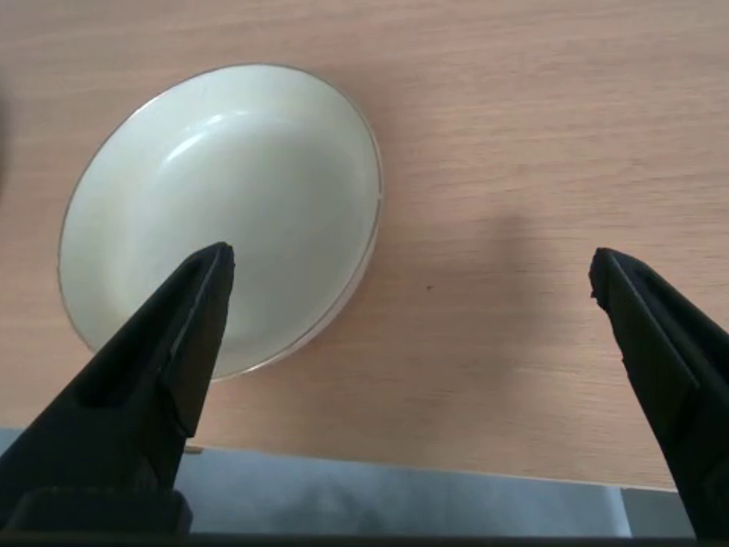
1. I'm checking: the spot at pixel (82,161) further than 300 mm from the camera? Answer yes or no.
no
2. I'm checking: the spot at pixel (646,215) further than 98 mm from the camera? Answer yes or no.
yes
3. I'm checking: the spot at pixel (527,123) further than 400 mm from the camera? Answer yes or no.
no
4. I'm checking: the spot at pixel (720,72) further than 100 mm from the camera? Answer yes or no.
yes
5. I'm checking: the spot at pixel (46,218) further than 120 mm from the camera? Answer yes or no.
yes
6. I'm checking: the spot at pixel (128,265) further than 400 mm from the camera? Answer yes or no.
no
